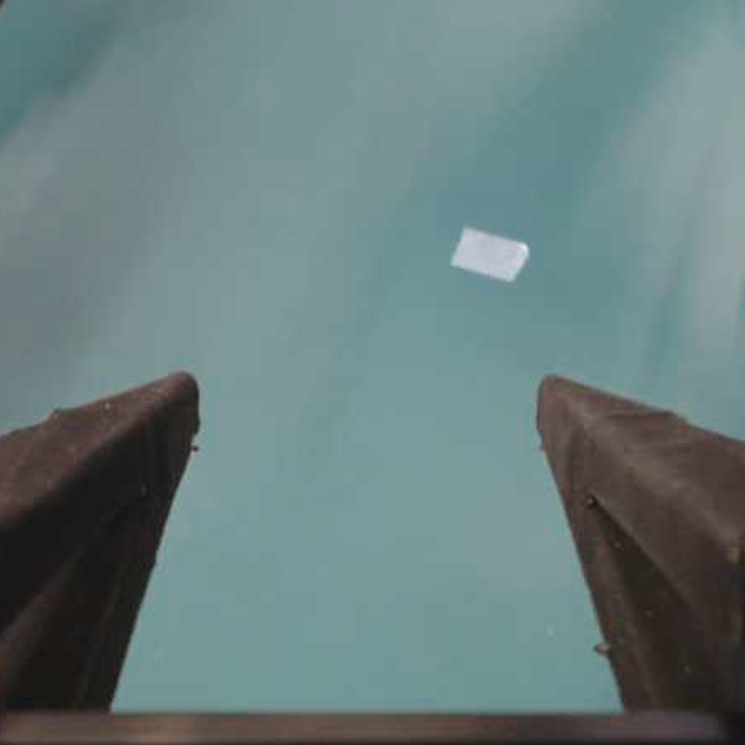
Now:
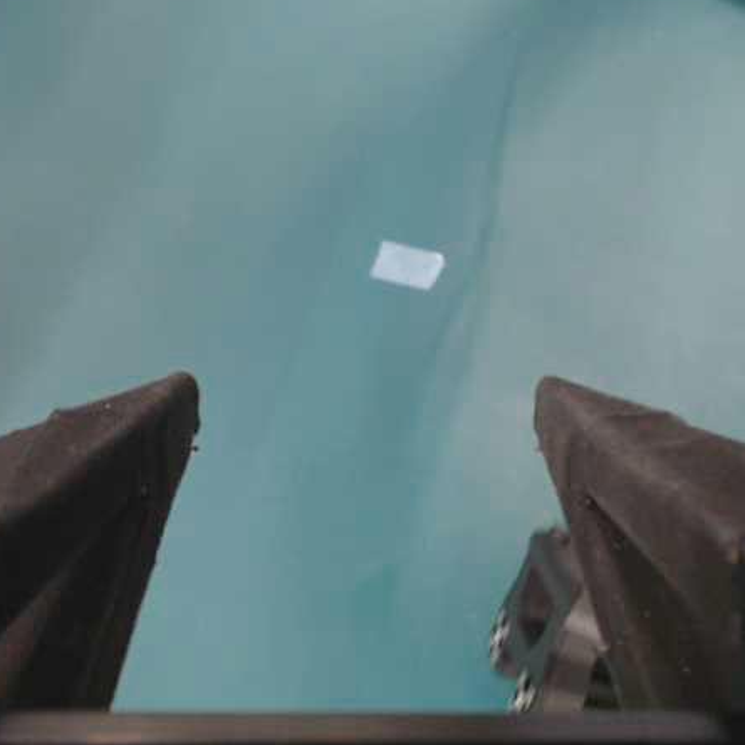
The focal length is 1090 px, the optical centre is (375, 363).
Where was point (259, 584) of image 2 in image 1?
[321, 585]
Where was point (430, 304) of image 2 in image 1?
[510, 296]
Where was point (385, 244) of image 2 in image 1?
[466, 230]
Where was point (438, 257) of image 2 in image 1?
[522, 247]
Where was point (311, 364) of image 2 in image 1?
[384, 355]
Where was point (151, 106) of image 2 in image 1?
[227, 73]
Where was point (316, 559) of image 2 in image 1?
[382, 562]
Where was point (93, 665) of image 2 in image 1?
on the gripper
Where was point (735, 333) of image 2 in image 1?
out of view
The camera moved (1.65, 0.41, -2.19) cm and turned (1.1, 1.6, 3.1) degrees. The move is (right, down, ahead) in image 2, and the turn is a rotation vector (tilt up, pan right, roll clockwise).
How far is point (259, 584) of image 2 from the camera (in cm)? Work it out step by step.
Same point in image 1: (321, 585)
Lens distortion: small
Without the rotation = (321, 585) rotated by (-1.1, -1.6, -3.1) degrees = (303, 611)
Shift in x = 303 − 259 = 44 px
Pixels from centre = 303 − 375 = -72 px
Depth = (focal length × move right − pixels from centre × move ahead) / shift = (1090 × 1.65 − (-72) × (-2.19)) / 44 = (1798.5 − 157.68) / 44 = 1640.82 / 44 = 37.3 cm
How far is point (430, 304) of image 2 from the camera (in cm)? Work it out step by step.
Same point in image 1: (510, 296)
Lens distortion: small
Without the rotation = (510, 296) rotated by (-1.1, -1.6, -3.1) degrees = (476, 311)
Shift in x = 476 − 430 = 46 px
Pixels from centre = 476 − 375 = 101 px
Depth = (focal length × move right − pixels from centre × move ahead) / shift = (1090 × 1.65 − 101 × (-2.19)) / 46 = (1798.5 − (-221.19)) / 46 = 2019.69 / 46 = 43.9 cm
